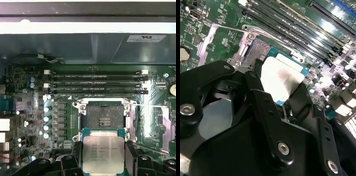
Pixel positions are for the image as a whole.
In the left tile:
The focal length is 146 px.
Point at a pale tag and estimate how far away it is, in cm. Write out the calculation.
Pixel: (146, 38)
Endpoints: (128, 38), (164, 38)
Apparent span = 164 - 128 = 36 px
Actual span ~ 3.1 cm
Depth = focal length * actual span / apparent span = 146 * 3.1 / 36 = 12.6 cm
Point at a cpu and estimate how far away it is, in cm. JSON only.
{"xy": [102, 152], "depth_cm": 14.9}
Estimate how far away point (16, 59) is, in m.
0.18
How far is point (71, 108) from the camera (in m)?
0.23
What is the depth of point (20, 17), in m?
0.09
